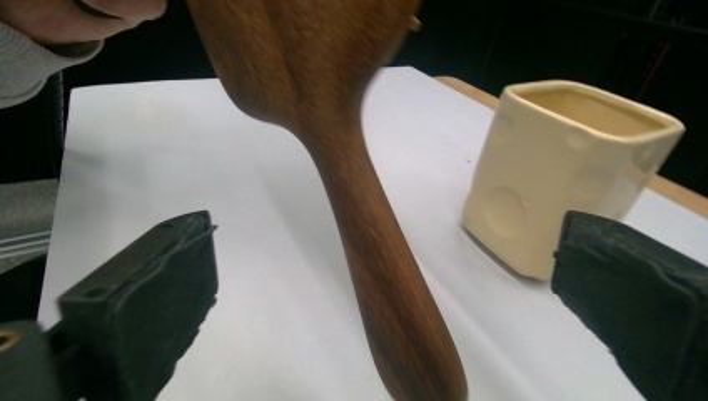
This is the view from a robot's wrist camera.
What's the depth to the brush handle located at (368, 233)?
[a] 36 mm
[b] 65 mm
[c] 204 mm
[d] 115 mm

d

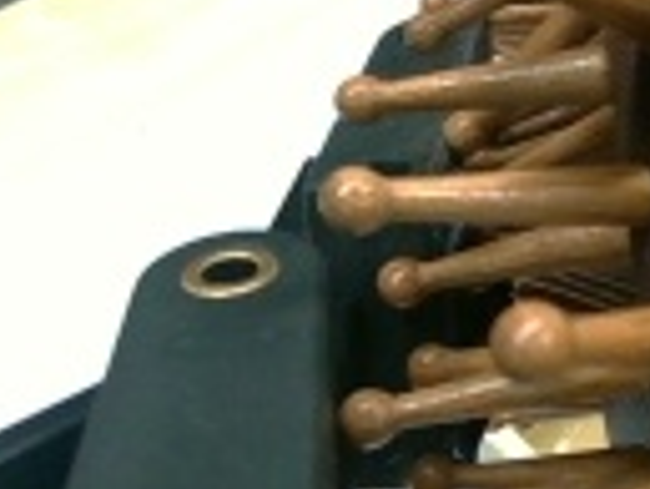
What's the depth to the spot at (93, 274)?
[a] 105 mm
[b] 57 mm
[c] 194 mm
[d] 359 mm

d

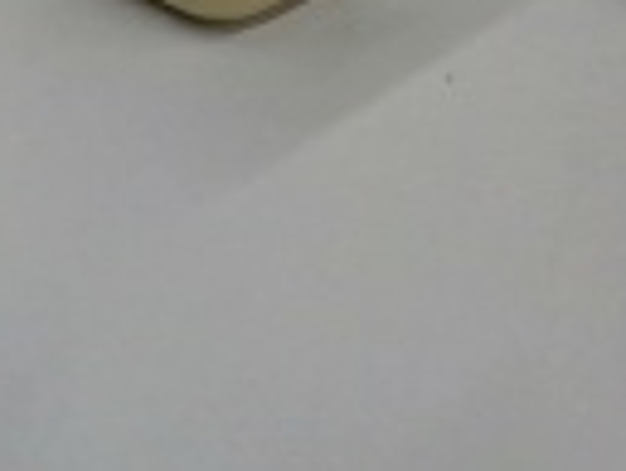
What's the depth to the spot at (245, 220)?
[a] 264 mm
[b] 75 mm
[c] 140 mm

a

